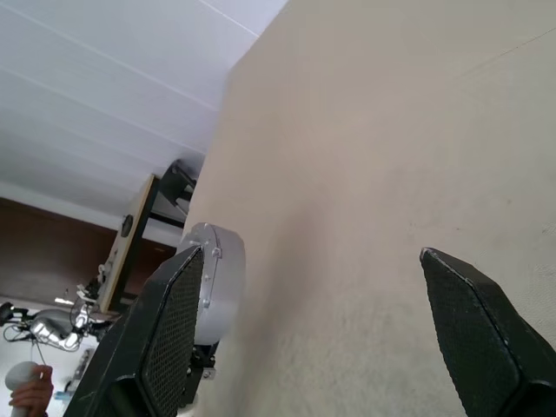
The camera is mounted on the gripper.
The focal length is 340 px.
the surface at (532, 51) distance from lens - 17.8 cm
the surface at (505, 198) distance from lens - 16.4 cm
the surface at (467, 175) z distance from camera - 18.6 cm
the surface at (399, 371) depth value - 18.2 cm
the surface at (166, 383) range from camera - 7.0 cm
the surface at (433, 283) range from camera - 9.5 cm
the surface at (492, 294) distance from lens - 7.6 cm
